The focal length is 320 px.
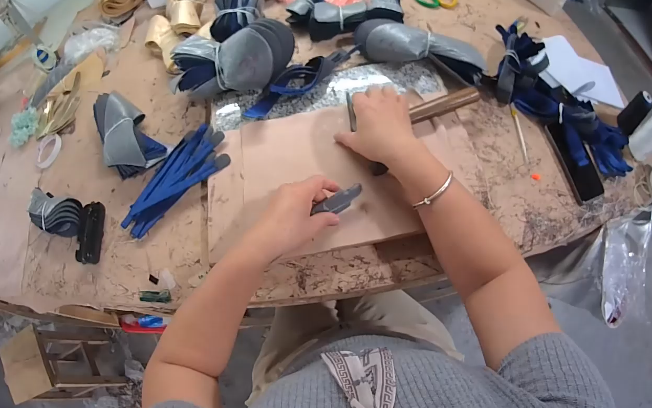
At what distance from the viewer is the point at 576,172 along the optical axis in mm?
428

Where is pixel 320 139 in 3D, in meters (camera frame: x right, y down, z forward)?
(-0.008, -0.094, 0.468)

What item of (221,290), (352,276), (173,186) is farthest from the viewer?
(173,186)

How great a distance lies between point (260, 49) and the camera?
44.5 cm

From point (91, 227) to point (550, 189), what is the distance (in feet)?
2.504

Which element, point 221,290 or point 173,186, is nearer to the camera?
point 221,290

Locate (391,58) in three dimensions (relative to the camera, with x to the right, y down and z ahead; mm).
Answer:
(114, -239, 493)

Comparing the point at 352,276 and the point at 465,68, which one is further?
the point at 465,68

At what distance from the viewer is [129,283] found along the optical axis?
0.424 meters

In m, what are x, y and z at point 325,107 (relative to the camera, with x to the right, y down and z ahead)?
(0.001, -0.147, 0.483)

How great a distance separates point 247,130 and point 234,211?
0.133 metres

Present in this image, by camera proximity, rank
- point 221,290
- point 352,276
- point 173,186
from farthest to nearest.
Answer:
point 173,186 → point 352,276 → point 221,290

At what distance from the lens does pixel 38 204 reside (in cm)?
42.8

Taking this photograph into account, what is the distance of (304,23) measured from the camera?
56.7 cm

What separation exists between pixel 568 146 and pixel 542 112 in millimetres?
74

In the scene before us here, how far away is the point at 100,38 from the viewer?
24.05 inches

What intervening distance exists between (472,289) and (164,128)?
55.5 centimetres

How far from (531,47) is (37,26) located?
1655mm

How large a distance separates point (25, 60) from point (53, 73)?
13.69 inches

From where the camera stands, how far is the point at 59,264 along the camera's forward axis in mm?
435

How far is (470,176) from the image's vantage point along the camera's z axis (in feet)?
1.404

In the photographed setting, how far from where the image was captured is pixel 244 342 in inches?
43.44

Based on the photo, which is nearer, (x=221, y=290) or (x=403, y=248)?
(x=221, y=290)
